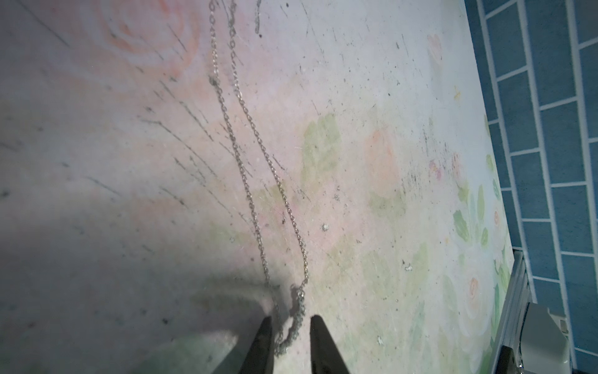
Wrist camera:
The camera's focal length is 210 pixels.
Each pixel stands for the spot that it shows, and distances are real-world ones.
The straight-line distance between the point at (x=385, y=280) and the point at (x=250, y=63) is 15 centimeters.
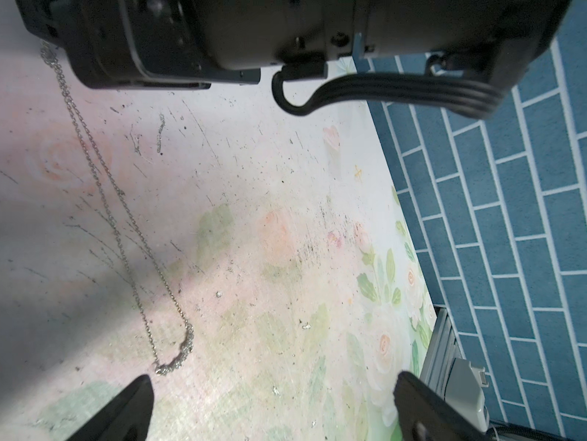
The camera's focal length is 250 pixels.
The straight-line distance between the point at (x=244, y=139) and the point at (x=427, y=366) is 44 centimeters.
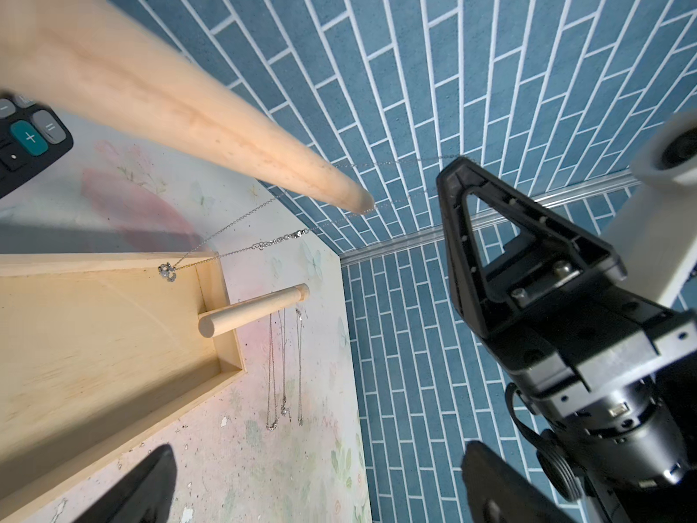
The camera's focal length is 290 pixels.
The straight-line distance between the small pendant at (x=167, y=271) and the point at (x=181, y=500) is 22 centimeters.
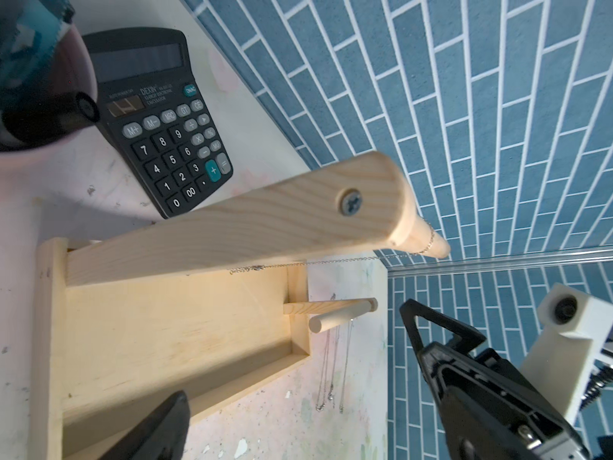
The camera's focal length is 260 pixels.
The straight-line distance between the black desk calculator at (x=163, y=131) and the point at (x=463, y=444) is 31 centimeters.
